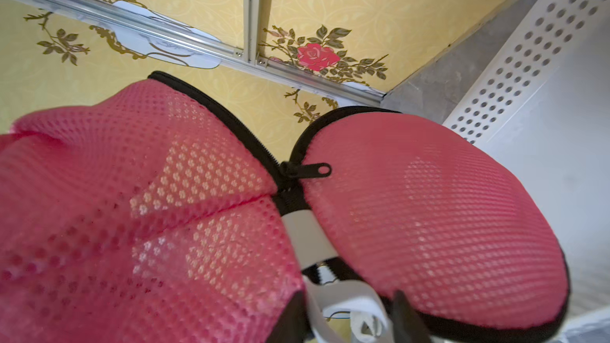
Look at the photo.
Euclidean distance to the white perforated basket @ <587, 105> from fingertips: 339 millimetres
